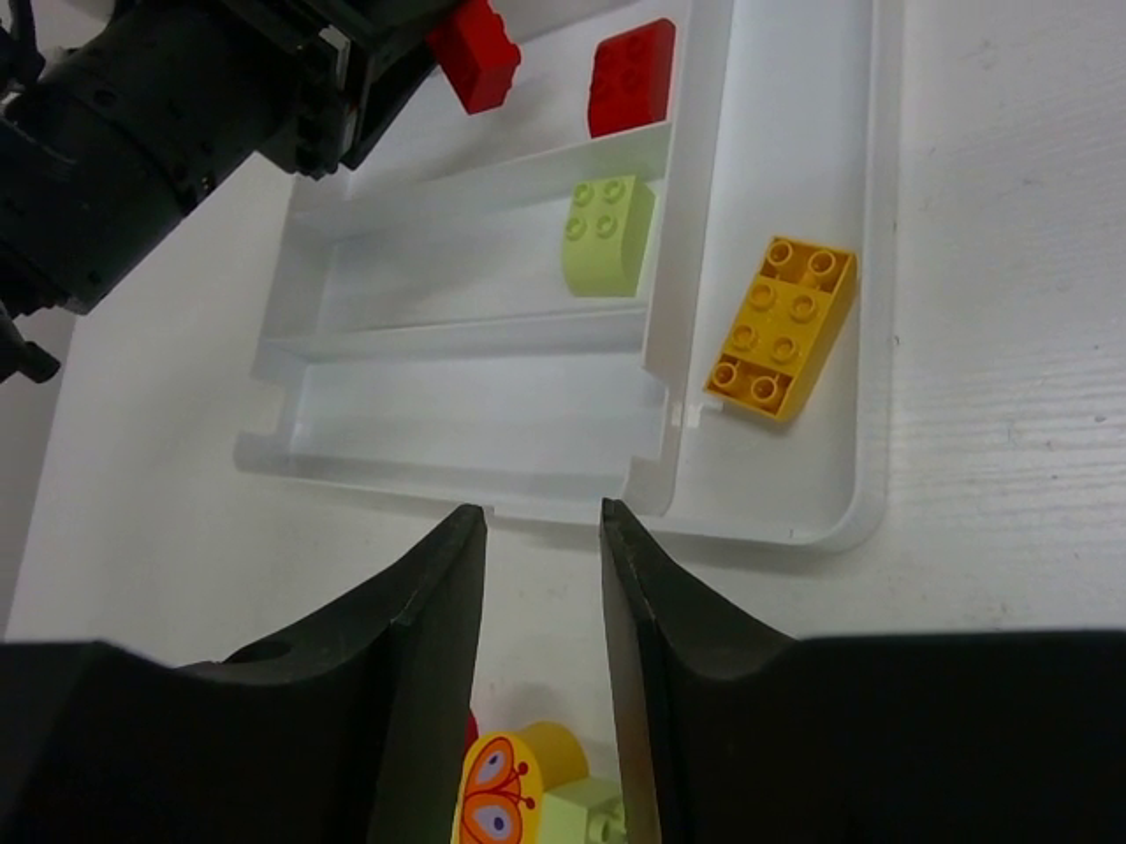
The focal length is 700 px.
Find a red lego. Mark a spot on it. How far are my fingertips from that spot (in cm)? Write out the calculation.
Where the fingertips would meet: pixel (541, 516), depth ~ 14.9 cm
Red lego: pixel (470, 44), depth ~ 27.7 cm
Forward = object depth - fingertip depth = 27.7 - 14.9 = 12.8 cm
Right of the fingertips ~ -3.3 cm
Down from the fingertips ~ -17.3 cm
Total distance = sqrt(forward**2 + right**2 + down**2) = sqrt(12.8**2 + (-3.3)**2 + (-17.3)**2) = 21.8 cm
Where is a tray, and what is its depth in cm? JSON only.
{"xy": [444, 370], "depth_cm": 36.2}
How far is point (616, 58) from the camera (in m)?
0.31
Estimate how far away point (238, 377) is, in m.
0.48
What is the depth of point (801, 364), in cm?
23.7
